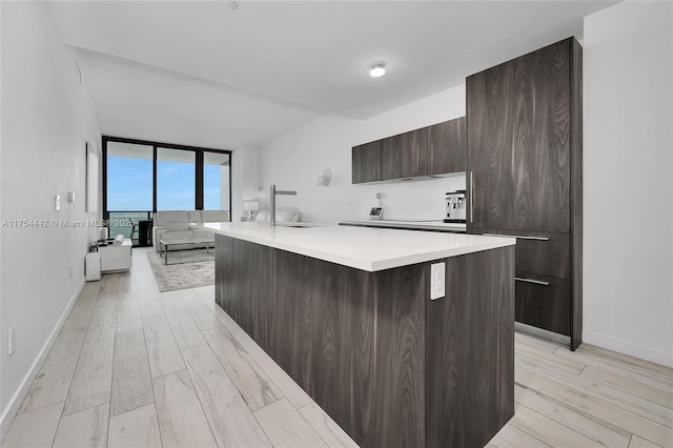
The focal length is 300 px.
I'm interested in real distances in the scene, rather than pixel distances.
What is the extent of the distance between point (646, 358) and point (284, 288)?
240 cm

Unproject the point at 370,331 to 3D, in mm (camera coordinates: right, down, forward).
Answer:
(134, 422, 1178)

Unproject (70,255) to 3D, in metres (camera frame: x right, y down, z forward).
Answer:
(-2.64, 0.31, 2.99)

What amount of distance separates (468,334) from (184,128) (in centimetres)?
667

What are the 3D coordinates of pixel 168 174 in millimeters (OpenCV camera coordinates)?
(-4449, -1325, 7980)

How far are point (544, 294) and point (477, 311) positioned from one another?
1466mm

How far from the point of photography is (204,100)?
462cm

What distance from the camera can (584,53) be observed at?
2.21 meters

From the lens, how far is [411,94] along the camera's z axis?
372 centimetres

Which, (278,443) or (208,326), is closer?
(278,443)

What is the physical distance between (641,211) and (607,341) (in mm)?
933

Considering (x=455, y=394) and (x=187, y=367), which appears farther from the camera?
(x=187, y=367)

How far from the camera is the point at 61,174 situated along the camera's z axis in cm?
253

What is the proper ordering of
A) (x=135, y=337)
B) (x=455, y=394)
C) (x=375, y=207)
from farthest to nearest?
(x=375, y=207), (x=135, y=337), (x=455, y=394)

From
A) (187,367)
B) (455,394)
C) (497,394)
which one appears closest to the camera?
(455,394)

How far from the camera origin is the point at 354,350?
126 centimetres

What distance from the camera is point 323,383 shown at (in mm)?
1471

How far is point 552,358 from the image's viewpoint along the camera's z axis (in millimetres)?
2018

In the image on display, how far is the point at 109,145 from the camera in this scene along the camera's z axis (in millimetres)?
7180

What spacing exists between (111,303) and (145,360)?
1582 mm

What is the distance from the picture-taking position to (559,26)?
2328mm

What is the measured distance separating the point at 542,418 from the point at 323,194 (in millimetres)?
4767

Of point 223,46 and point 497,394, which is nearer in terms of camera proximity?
point 497,394
